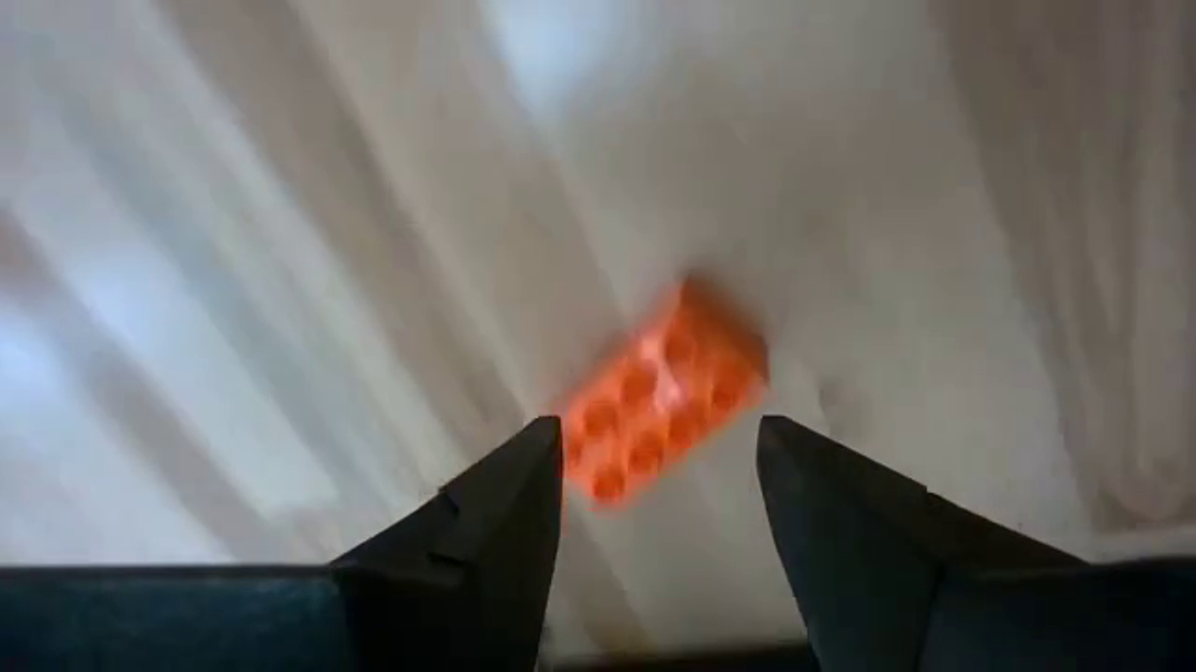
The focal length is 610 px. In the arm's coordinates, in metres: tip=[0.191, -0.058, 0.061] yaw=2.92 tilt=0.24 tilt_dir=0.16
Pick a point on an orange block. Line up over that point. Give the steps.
Orange block: at (666, 391)
Where the gripper would land: (689, 326)
Error right in the image ≈ -0.005 m
Error up in the image ≈ -0.018 m
Image right, in the arm's axes = (cos(yaw), sin(yaw)) = (cos(2.92), sin(2.92)) = (-0.976, 0.220)
Image up, in the arm's axes = (-sin(yaw), cos(yaw)) = (-0.220, -0.976)
Move = error right * image right + error up * image up = -0.005 * (-0.976, 0.220) + (-0.018) * (-0.220, -0.976) = (0.009, 0.016) m
New position = tip + move = (0.191, -0.058) + (0.009, 0.016) = (0.200, -0.042) m
Distance to move = sqrt(0.009^2 + 0.016^2) = 0.018 m
Lined up before moving (within 0.02 m)? 0.018 < 0.02, so yes
